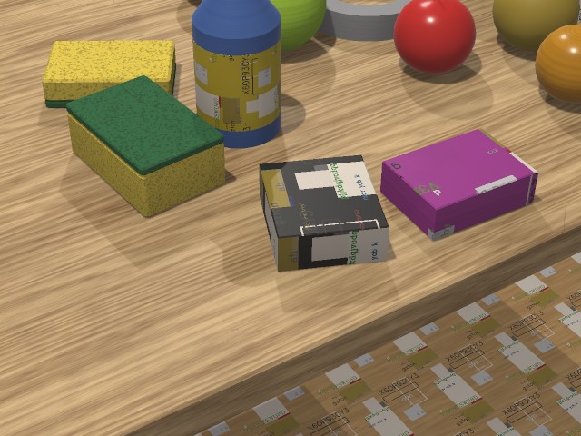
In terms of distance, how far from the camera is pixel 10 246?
2.267 feet

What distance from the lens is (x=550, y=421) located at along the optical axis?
1810mm

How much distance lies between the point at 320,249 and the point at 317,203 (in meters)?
0.03

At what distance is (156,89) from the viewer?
767mm

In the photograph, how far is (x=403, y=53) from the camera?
2.779ft

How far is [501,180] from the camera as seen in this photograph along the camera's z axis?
70.6cm

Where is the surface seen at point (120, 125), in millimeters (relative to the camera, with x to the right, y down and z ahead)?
(-116, -63, 729)

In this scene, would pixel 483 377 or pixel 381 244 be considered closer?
pixel 381 244

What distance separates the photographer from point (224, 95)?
0.75m

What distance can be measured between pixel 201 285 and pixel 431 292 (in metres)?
0.14

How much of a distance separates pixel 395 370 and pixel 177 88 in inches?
45.41

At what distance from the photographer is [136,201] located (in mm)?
714

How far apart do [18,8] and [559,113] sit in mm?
480

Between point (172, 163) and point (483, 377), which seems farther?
point (483, 377)

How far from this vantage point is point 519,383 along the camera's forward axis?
6.162 ft

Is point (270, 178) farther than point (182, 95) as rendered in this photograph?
No

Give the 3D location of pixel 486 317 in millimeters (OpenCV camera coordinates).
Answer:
(369, 187, 2011)

